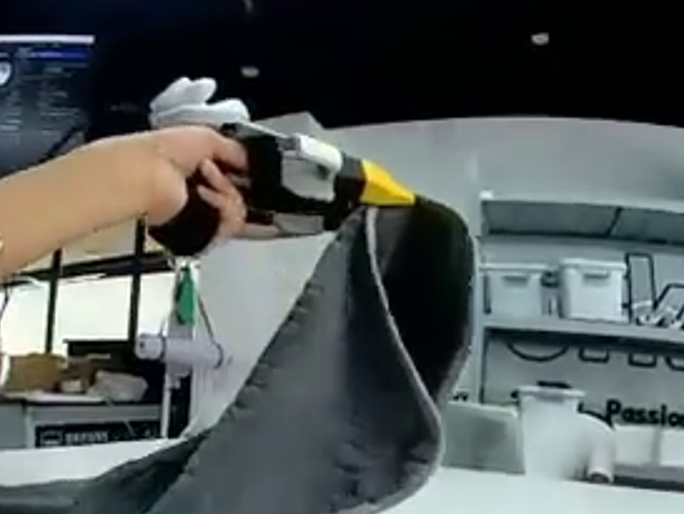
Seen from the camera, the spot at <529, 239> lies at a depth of 2.79 meters.
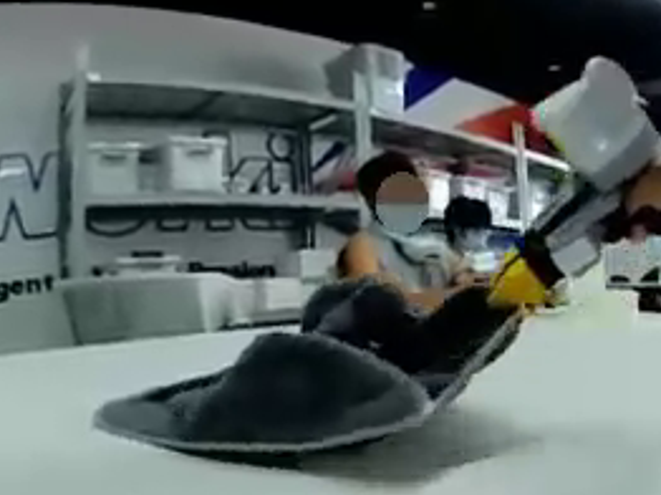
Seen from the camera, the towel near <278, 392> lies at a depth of 0.35 meters.
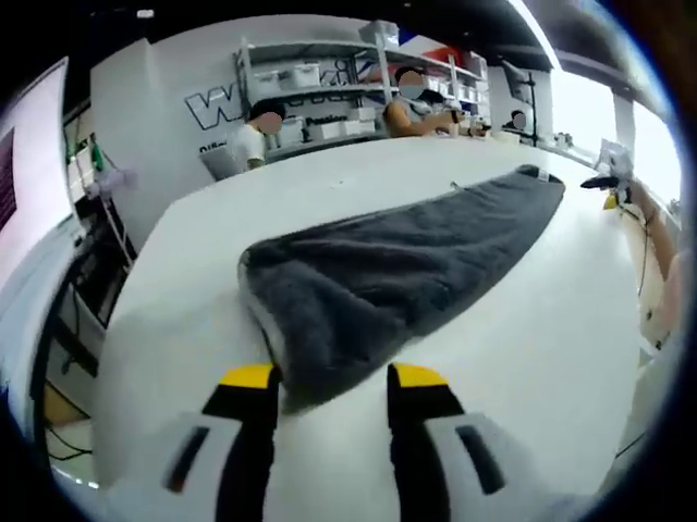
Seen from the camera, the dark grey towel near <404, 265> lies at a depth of 0.17 meters.
